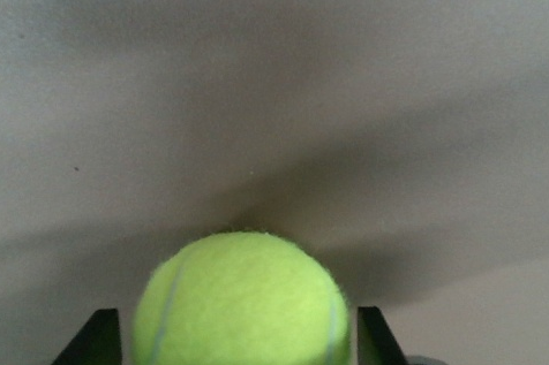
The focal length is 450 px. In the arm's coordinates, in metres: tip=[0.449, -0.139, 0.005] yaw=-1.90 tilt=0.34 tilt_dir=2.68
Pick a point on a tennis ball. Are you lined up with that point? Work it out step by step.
Tennis ball: pixel (240, 328)
Where the gripper would land: (241, 294)
Error right in the picture ≈ 0.006 m
Error up in the picture ≈ 0.039 m (measured parallel to the ground, though from here the point appears below the landing spot)
Picture right, in the arm's axes = (cos(yaw), sin(yaw)) = (cos(-1.90), sin(-1.90)) = (-0.323, -0.946)
Picture up, in the arm's axes = (-sin(yaw), cos(yaw)) = (0.946, -0.323)
Move = error right · picture right + error up · picture up = 0.006 · (-0.323, -0.946) + 0.039 · (0.946, -0.323) = (0.035, -0.018) m
Target = tip + move = (0.449, -0.139) + (0.035, -0.018) = (0.484, -0.157) m
Distance to move = √(0.035² + (-0.018)²) = 0.039 m
Lined up (within 0.02 m)? 0.039 ≥ 0.02, so no
